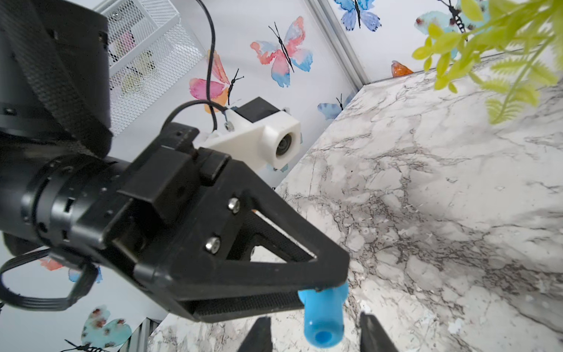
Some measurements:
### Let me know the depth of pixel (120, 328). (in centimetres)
Approximately 54.5 centimetres.

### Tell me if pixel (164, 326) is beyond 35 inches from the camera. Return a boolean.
False

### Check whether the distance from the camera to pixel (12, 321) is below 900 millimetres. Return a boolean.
True

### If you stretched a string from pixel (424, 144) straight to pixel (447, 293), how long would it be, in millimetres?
Approximately 201 millimetres.

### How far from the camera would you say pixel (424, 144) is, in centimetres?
It's about 33.2 centimetres away.

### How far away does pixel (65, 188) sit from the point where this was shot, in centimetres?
Depth: 11.5 centimetres.

